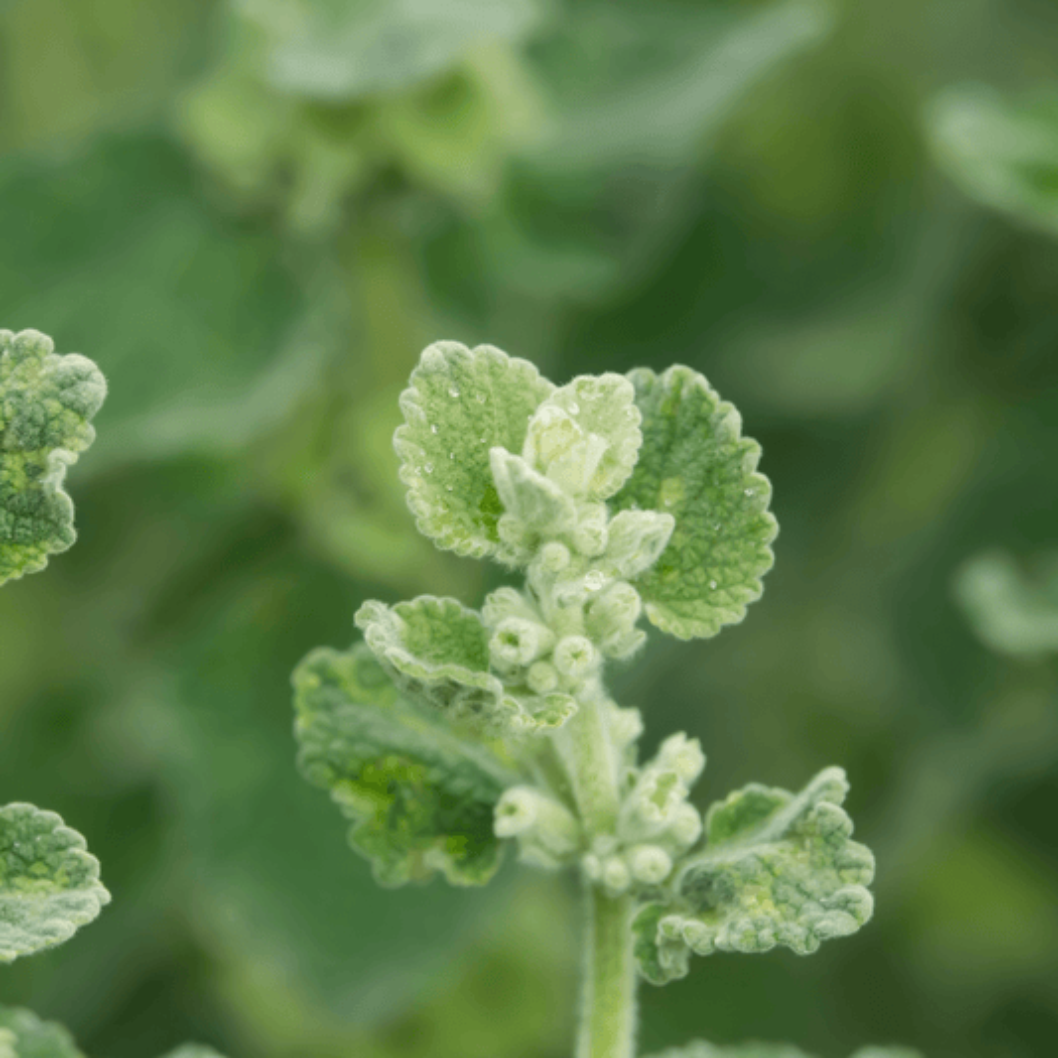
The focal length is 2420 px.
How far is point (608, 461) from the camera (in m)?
0.18
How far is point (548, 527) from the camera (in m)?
0.18
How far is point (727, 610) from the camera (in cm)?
18.9
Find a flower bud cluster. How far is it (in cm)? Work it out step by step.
Position in the image: (650, 822)
Endpoints: (612, 894), (695, 739)
Span in the image = sqrt((695 - 612)**2 + (894 - 739)**2) = 176 px
Physical span ~ 1.4 cm
Depth = focal length * physical span / span in the image = 2420 * 1.4 / 176 = 19.2 cm
